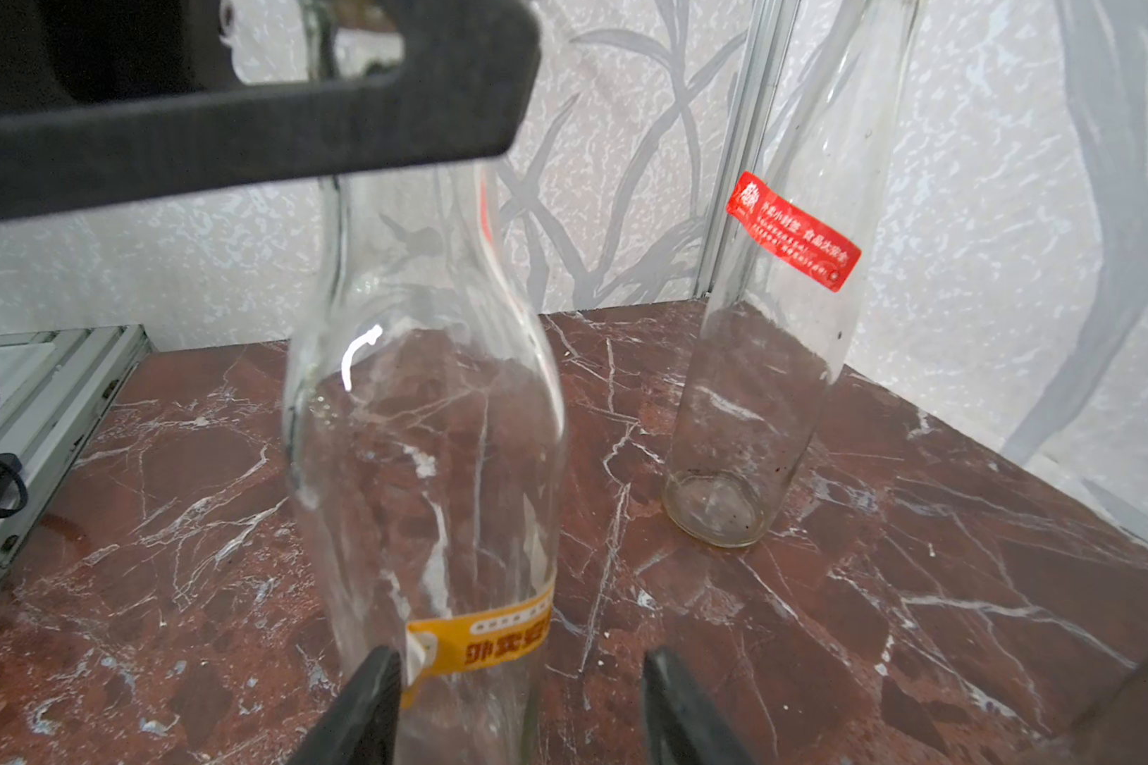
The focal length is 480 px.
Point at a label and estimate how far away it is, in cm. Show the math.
Pixel: (790, 234)
Opposite edges: (732, 194), (850, 273)
Size in pixels = √((850 - 732)² + (273 - 194)²) = 142 px
Real size ≈ 6.8 cm
Depth = focal length × real size / size in pixels = 480 × 6.8 / 142 = 23.0 cm
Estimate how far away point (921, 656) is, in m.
0.253
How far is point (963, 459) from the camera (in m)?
0.392
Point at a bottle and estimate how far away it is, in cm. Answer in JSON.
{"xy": [781, 313], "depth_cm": 23.4}
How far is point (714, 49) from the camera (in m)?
0.568
